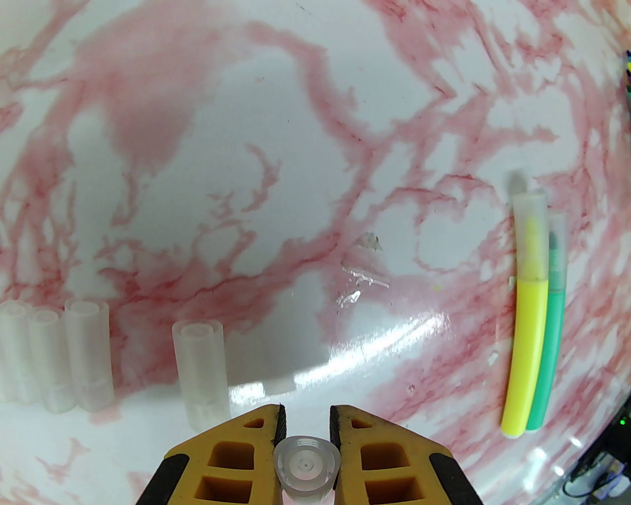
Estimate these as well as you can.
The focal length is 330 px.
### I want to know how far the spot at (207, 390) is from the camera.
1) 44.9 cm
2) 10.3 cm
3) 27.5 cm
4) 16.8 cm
2) 10.3 cm

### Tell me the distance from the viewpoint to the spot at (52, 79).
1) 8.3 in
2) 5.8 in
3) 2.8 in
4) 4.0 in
3) 2.8 in

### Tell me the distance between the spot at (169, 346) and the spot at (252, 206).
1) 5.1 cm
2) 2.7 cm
1) 5.1 cm

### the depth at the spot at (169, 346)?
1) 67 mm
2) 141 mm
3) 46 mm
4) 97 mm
4) 97 mm

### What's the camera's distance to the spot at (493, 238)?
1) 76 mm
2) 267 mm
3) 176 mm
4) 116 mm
4) 116 mm

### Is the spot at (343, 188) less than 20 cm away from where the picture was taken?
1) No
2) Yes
2) Yes

